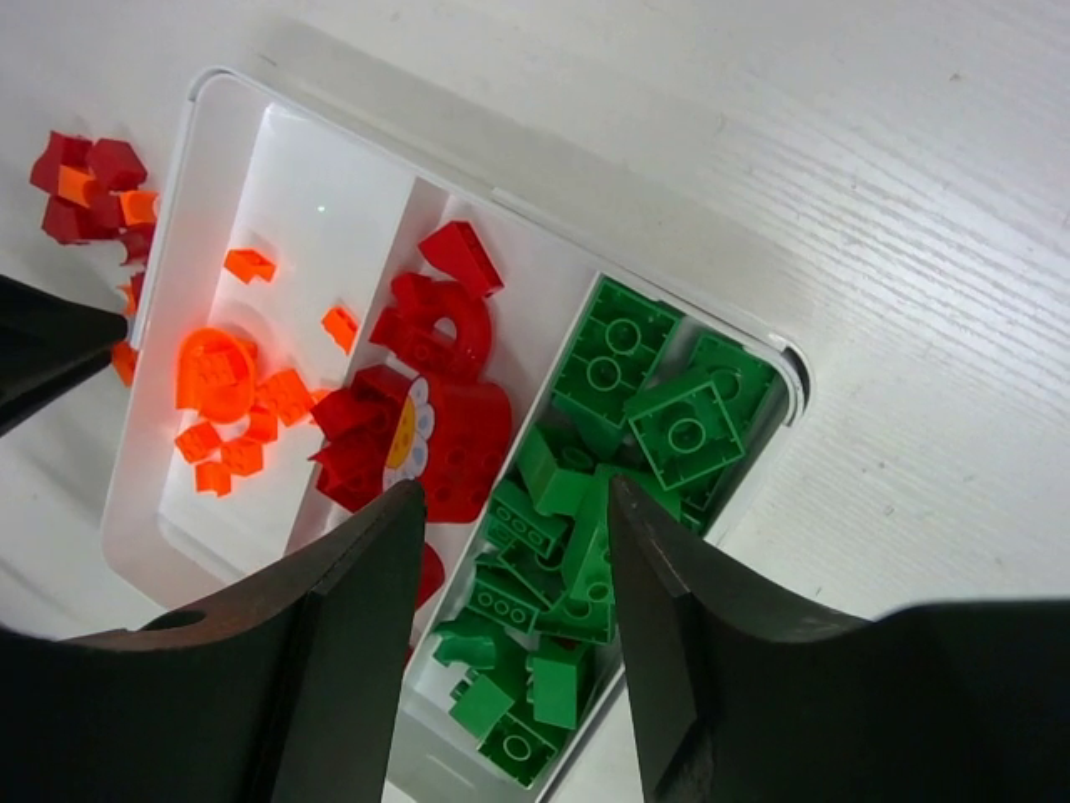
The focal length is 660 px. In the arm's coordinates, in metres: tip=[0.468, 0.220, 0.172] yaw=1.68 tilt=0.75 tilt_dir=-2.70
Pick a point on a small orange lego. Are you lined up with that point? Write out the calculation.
Small orange lego: at (246, 263)
Spot straight below the gripper: (608, 410)
Error right in the picture ≈ -0.171 m
Error up in the picture ≈ 0.060 m
Picture right, in the arm's axes = (cos(yaw), sin(yaw)) = (cos(1.68), sin(1.68)) = (-0.109, 0.994)
Picture up, in the arm's axes = (-sin(yaw), cos(yaw)) = (-0.994, -0.109)
Move = error right * picture right + error up * picture up = -0.171 * (-0.109, 0.994) + 0.060 * (-0.994, -0.109) = (-0.041, -0.177) m
Goal = tip + move = (0.468, 0.220) + (-0.041, -0.177) = (0.427, 0.043) m
Distance to move = sqrt((-0.041)^2 + (-0.177)^2) = 0.182 m
Lined up (within 0.02 m)? 0.182 >= 0.02, so no
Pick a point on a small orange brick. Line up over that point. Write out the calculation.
Small orange brick: at (198, 442)
Spot straight below the gripper: (608, 410)
Error right in the picture ≈ -0.220 m
Error up in the picture ≈ -0.029 m
Picture right, in the arm's axes = (cos(yaw), sin(yaw)) = (cos(1.68), sin(1.68)) = (-0.109, 0.994)
Picture up, in the arm's axes = (-sin(yaw), cos(yaw)) = (-0.994, -0.109)
Move = error right * picture right + error up * picture up = -0.220 * (-0.109, 0.994) + (-0.029) * (-0.994, -0.109) = (0.053, -0.216) m
Goal = tip + move = (0.468, 0.220) + (0.053, -0.216) = (0.521, 0.004) m
Distance to move = sqrt(0.053^2 + (-0.216)^2) = 0.222 m
Already lined up (within 0.02 m)? 0.222 >= 0.02, so no
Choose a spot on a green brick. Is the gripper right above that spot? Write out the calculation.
Green brick: at (681, 425)
Spot straight below the gripper: (608, 410)
Error right in the picture ≈ 0.028 m
Error up in the picture ≈ -0.003 m
Picture right, in the arm's axes = (cos(yaw), sin(yaw)) = (cos(1.68), sin(1.68)) = (-0.109, 0.994)
Picture up, in the arm's axes = (-sin(yaw), cos(yaw)) = (-0.994, -0.109)
Move = error right * picture right + error up * picture up = 0.028 * (-0.109, 0.994) + (-0.003) * (-0.994, -0.109) = (0.000, 0.028) m
Goal = tip + move = (0.468, 0.220) + (0.000, 0.028) = (0.468, 0.248) m
Distance to move = sqrt(0.000^2 + 0.028^2) = 0.028 m
Lined up (within 0.02 m)? 0.028 >= 0.02, so no
